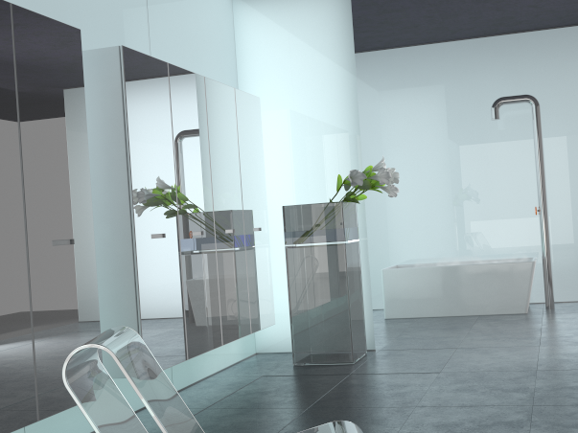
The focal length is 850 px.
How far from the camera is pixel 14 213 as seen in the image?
445cm

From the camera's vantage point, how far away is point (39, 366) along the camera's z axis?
4558 mm

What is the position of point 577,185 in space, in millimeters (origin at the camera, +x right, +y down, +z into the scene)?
(3947, -426, 11498)

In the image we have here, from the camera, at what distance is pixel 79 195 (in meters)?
5.05

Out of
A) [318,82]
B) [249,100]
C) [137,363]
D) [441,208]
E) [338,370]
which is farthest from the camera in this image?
[441,208]

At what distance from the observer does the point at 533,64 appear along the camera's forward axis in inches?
459

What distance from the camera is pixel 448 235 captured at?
39.5ft

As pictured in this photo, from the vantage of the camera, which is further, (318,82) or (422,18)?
(422,18)

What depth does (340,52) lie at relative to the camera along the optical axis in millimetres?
8552

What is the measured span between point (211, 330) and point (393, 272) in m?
4.75

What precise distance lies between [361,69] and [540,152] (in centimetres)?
295

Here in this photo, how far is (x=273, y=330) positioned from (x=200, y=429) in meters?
4.76

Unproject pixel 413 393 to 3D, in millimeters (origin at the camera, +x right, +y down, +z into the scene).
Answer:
(923, 1309, 6263)

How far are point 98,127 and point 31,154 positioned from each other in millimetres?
1161

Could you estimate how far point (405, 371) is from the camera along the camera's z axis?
23.6 ft

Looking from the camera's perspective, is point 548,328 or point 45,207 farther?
point 548,328

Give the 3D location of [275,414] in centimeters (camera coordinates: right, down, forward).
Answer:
(-9, 138, 591)

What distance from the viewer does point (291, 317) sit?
789 centimetres

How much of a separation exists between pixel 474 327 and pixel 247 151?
11.9 feet

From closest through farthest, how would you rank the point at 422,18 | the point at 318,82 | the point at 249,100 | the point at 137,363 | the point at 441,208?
the point at 137,363, the point at 249,100, the point at 318,82, the point at 422,18, the point at 441,208

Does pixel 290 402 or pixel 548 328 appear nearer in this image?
pixel 290 402

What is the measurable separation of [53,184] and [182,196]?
171 cm

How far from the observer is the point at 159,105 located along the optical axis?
6.16 m
